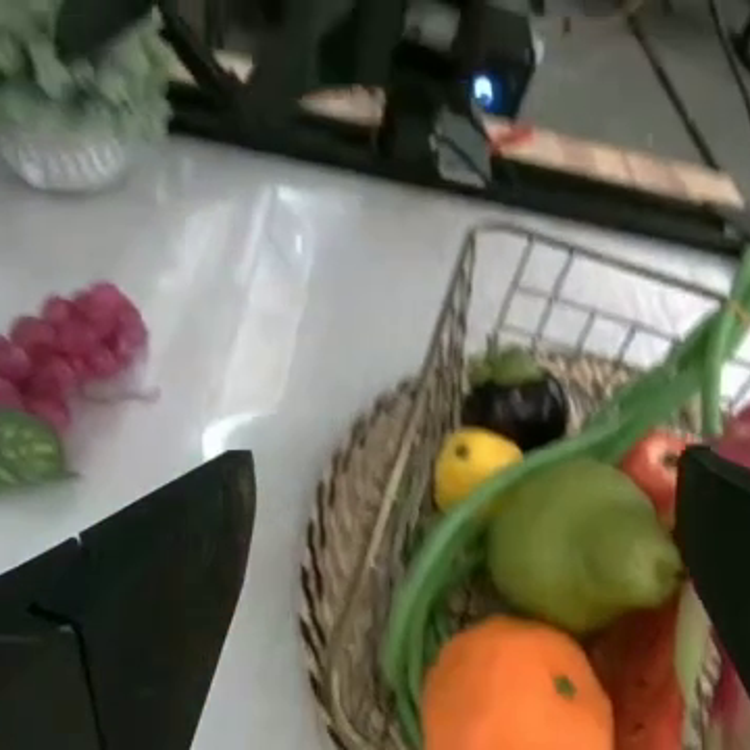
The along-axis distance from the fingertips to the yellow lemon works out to 8.0 inches.
